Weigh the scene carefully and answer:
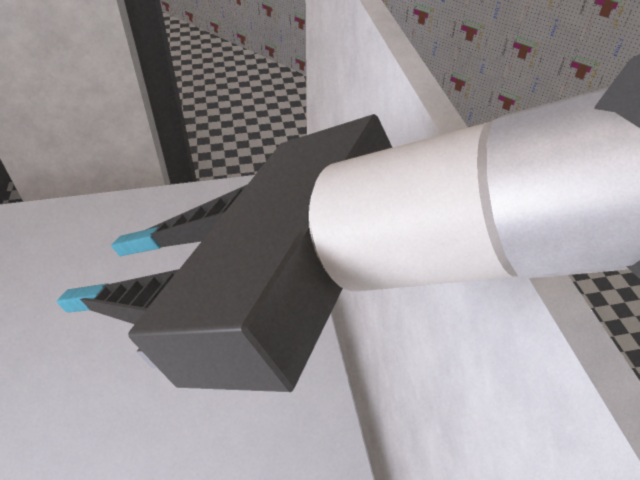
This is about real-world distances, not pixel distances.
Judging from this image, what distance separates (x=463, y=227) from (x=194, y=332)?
0.289ft

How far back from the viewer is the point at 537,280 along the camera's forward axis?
25.7 centimetres

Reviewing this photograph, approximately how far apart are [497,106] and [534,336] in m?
1.758

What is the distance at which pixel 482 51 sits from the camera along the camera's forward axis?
178.0cm

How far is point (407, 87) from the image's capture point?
1.279 feet

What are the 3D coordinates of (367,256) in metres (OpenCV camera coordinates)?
(0.016, 0.005, 0.173)

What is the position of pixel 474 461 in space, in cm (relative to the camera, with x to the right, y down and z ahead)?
(10.5, 15.0, 35.9)

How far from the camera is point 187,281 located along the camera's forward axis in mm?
196

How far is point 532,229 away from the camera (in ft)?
0.467

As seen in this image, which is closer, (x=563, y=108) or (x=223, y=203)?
(x=563, y=108)

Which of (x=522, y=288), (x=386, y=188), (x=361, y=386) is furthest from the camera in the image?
(x=361, y=386)

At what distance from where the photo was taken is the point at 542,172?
138 millimetres

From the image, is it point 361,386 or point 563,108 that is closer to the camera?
point 563,108

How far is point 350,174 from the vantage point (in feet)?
0.587

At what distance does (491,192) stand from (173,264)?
0.712 meters

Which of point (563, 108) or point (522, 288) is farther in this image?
point (522, 288)

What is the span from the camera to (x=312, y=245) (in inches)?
7.33

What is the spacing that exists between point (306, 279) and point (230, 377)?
0.136 ft

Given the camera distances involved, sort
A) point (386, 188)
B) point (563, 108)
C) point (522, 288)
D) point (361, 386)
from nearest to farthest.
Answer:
point (563, 108), point (386, 188), point (522, 288), point (361, 386)

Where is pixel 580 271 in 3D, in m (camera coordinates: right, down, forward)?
(0.075, 0.009, 0.152)

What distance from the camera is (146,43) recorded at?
4.475ft

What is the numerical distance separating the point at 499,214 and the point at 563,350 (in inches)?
4.83

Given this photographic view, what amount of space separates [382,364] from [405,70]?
0.329 meters
